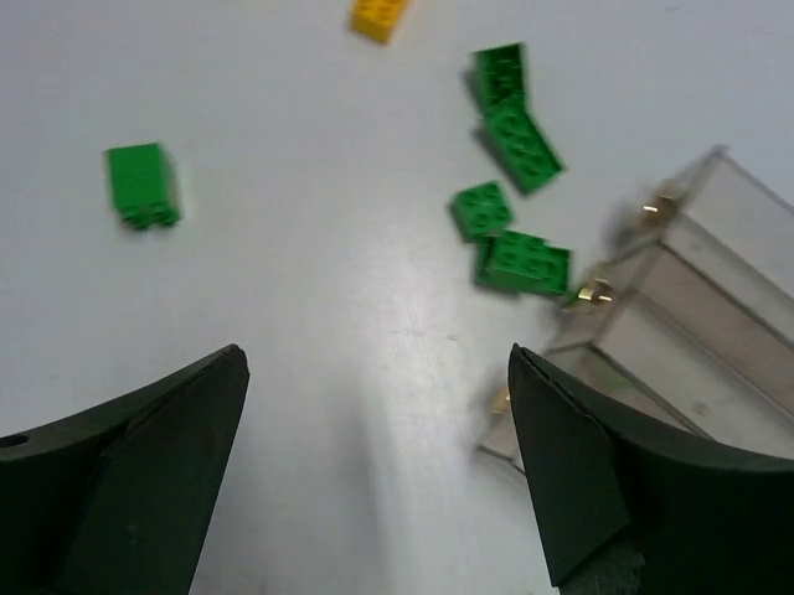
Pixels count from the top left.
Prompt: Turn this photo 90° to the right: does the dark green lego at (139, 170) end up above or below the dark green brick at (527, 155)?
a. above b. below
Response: a. above

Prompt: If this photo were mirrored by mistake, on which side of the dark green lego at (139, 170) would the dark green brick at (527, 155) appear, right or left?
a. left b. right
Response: a. left

